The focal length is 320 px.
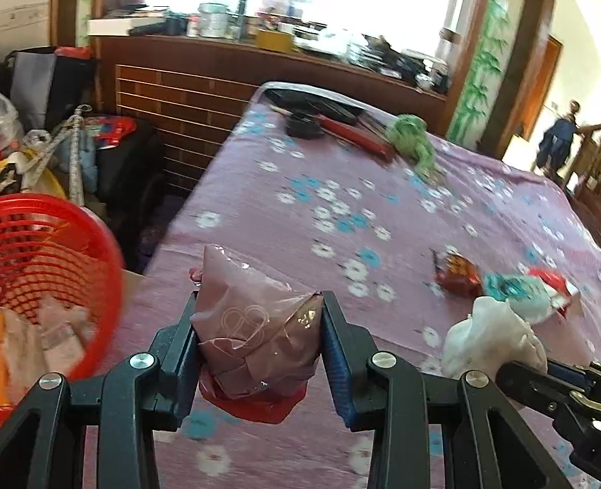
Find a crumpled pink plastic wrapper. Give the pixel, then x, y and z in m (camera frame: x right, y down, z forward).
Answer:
(255, 329), at (-0.012, 0.024, 0.087)

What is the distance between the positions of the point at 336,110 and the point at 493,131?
0.73 m

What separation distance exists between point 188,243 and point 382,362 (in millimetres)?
224

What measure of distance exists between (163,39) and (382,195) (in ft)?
2.70

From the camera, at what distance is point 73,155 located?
0.67m

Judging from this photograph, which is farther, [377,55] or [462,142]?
[462,142]

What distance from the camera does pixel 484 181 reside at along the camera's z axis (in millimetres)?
591

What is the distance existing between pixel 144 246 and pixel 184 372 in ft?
3.00

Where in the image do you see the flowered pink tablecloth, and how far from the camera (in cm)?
[291, 194], 37.0 cm

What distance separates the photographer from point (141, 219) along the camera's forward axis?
35.16 inches

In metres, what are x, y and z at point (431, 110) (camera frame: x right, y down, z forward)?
(0.403, -0.388, 0.832)

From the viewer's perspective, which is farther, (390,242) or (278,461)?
(390,242)

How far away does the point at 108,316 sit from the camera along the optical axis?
6.45 inches

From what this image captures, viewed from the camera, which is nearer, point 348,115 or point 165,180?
point 348,115

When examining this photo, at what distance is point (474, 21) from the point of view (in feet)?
2.13

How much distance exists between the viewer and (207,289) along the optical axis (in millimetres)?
96

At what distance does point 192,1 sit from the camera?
2.682 feet

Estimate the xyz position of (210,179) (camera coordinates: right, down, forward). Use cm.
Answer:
(-10.4, -7.5, 35.4)

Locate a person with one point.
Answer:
[557,138]

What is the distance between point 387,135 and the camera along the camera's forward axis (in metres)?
0.56
